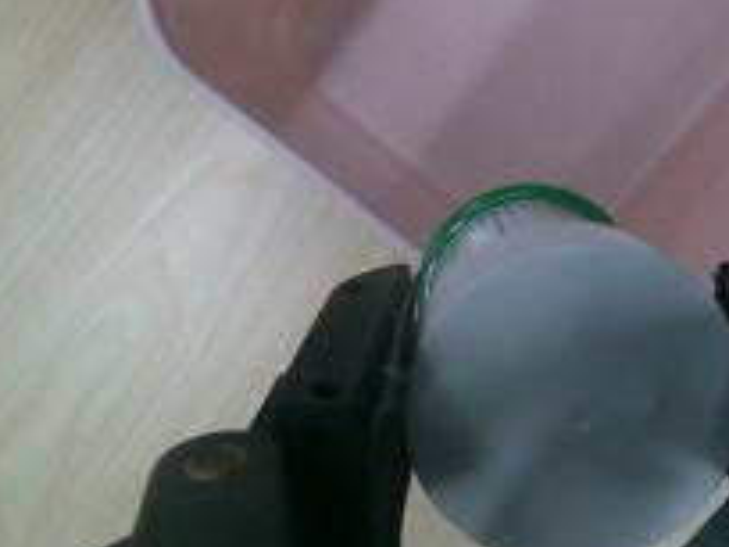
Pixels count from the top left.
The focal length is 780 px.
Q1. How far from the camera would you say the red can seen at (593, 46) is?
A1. No red can in this image

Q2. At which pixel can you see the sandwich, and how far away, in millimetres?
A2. Not in view

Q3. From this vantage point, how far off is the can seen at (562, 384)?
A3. 85 mm

